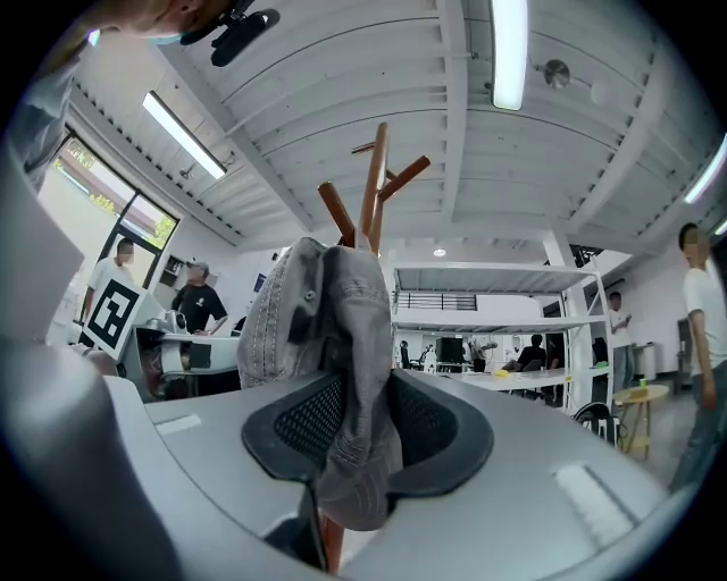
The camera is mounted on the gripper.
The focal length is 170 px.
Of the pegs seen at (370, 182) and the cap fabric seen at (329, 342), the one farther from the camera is the pegs.
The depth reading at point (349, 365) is 100 mm.
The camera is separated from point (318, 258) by 114 mm.
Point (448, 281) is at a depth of 1485 mm.
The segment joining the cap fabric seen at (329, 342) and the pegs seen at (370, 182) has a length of 259 mm.
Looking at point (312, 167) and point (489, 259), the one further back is point (489, 259).
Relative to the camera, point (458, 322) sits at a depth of 1181 mm.
